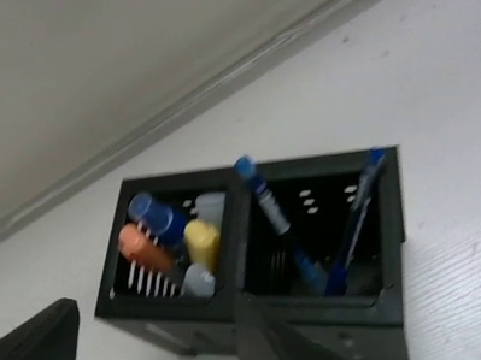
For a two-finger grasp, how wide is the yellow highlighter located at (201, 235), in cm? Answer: Roughly 2.0 cm.
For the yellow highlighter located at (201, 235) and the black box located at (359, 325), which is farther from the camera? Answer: I'd go with the yellow highlighter.
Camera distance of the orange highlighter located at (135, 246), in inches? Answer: The orange highlighter located at (135, 246) sits about 12.2 in away.
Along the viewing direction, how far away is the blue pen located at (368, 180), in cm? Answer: Approximately 26.6 cm.
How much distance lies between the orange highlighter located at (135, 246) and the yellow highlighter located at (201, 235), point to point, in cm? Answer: About 4.5 cm.
